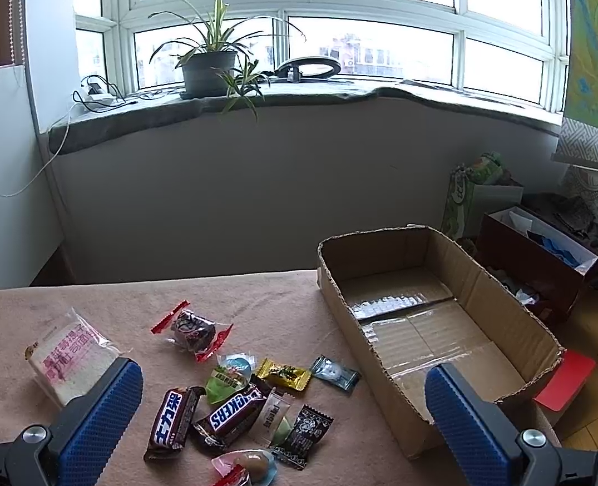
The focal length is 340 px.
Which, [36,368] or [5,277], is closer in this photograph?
[36,368]

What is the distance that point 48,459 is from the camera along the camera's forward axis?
0.051m

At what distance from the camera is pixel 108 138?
71.6 cm

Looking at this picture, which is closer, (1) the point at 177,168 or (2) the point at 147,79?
(1) the point at 177,168

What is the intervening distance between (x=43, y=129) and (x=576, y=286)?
1332 mm

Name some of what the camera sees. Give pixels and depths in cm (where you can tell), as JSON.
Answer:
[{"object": "red-ended cake pack", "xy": [196, 329], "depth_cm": 32.6}, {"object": "wrapped bread slice", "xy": [71, 360], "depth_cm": 26.7}, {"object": "red card", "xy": [566, 379]}, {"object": "potted plant", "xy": [210, 62]}, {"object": "empty cardboard box", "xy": [441, 332], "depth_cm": 34.9}, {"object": "dark box", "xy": [541, 248], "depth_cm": 62.8}]

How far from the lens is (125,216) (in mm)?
818

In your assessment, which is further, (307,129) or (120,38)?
(120,38)

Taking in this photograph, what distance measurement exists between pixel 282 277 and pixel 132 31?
1.434m

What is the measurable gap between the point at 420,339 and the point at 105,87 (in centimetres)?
129.0

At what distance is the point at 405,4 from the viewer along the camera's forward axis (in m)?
1.272

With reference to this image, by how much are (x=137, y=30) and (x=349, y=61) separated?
976 mm

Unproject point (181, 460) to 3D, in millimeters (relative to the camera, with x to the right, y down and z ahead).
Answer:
(-94, 174, 224)

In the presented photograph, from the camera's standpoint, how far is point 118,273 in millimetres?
893

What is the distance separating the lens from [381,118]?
0.797 metres

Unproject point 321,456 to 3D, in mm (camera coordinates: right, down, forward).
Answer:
(20, 168, 233)

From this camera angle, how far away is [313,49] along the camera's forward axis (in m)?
1.393

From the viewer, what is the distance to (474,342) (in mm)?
330
